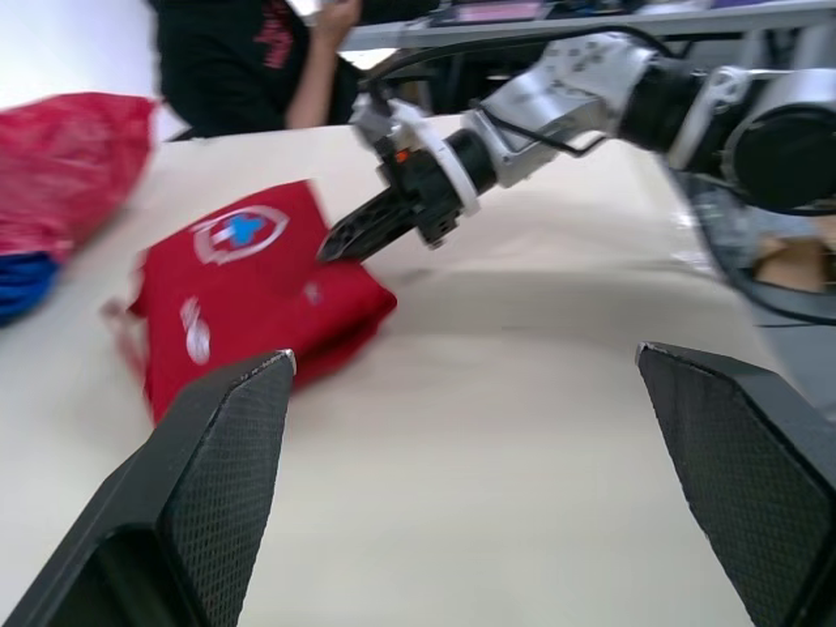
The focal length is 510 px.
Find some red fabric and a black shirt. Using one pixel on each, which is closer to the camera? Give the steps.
Red fabric: pixel (76, 149), depth ~ 50.1 cm
Black shirt: pixel (233, 55), depth ~ 90.0 cm
Depths: 50.1 < 90.0
Closer: red fabric
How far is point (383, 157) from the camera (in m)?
0.336
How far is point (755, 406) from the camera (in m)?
0.068
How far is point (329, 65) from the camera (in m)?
0.969
